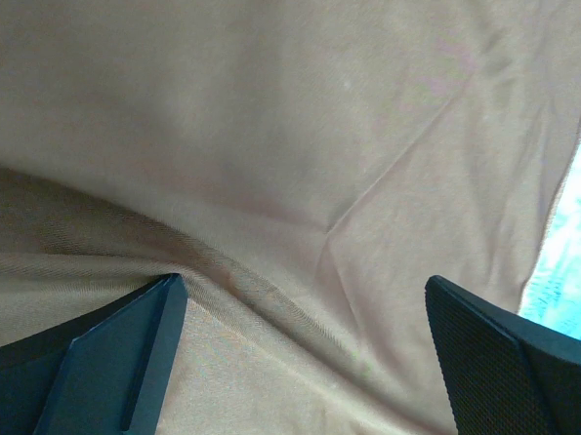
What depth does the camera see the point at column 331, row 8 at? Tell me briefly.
Approximately 5.6 inches.
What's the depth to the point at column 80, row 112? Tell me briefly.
Roughly 4.7 inches from the viewpoint.
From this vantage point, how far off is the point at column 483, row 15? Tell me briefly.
The point at column 483, row 15 sits about 6.9 inches away.
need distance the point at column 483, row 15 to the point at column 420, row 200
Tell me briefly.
Somewhere around 3.3 inches.
